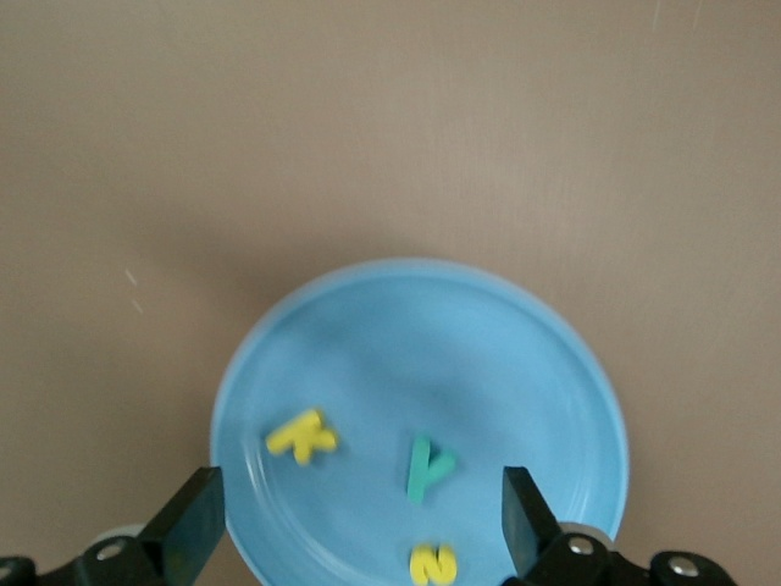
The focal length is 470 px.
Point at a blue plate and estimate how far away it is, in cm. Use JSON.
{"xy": [405, 348], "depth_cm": 23.7}
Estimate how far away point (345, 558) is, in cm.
25.1
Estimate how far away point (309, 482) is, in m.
0.25
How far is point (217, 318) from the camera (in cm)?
25.1
